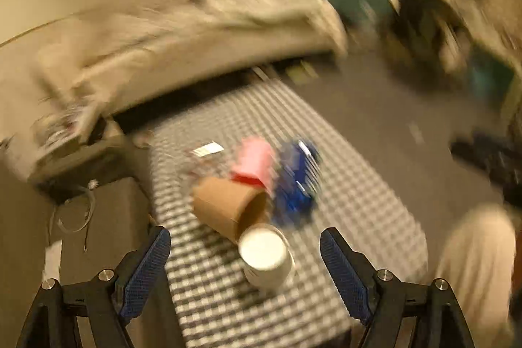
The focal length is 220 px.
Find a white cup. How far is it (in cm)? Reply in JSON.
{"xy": [266, 256], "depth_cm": 23.9}
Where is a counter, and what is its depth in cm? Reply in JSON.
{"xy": [362, 212], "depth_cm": 32.5}
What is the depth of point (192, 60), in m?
1.31
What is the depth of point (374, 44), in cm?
196.3
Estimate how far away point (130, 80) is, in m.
1.26
